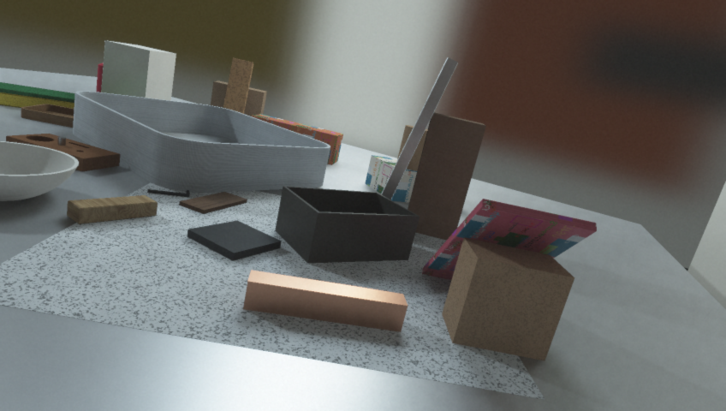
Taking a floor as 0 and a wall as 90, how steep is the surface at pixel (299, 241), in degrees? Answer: 90°
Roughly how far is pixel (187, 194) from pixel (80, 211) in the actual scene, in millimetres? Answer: 133 mm
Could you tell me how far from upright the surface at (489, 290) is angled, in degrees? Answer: 0°
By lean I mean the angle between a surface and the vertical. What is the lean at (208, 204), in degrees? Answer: 89°
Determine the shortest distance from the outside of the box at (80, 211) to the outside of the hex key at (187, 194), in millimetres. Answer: 51 mm
